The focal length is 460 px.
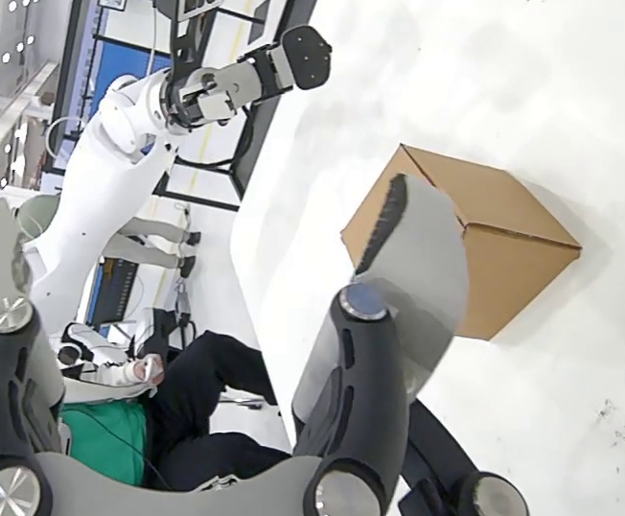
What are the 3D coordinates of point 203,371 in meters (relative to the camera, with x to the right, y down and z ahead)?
(-0.323, 0.333, 1.294)

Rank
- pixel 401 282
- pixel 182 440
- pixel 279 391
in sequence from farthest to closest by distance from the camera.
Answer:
pixel 182 440 → pixel 279 391 → pixel 401 282

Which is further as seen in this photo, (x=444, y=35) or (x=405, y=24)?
(x=405, y=24)

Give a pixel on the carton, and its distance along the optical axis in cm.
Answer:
[501, 233], 26.8 cm

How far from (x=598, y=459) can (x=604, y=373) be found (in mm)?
42

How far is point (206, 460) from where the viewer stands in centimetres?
117.1

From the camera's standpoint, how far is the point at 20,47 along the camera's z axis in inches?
189.03

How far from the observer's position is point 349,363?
8.0 centimetres

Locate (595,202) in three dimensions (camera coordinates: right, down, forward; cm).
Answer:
(15.2, -2.9, 28.8)

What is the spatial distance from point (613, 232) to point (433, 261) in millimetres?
225

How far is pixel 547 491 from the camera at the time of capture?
292mm

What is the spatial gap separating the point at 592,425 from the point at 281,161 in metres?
0.518

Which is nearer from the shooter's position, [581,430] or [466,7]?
[581,430]

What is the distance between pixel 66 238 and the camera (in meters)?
0.508

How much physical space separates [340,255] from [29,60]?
6127 mm

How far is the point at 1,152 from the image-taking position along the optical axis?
4.661 metres

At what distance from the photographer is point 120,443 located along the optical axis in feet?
4.103

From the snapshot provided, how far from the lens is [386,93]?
48.1 cm
